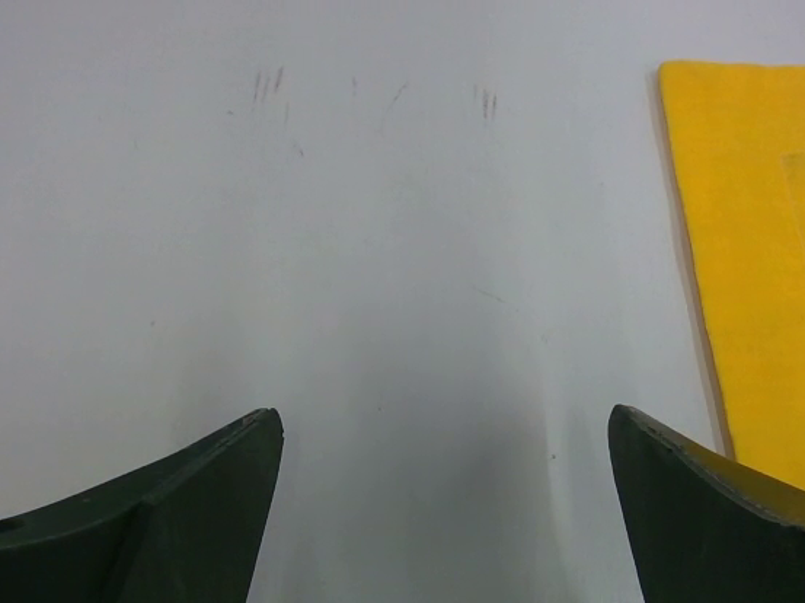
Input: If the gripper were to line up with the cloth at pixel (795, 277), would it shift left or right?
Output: Should be right.
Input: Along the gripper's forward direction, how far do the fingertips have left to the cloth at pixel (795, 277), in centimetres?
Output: Estimated 6.7 centimetres.
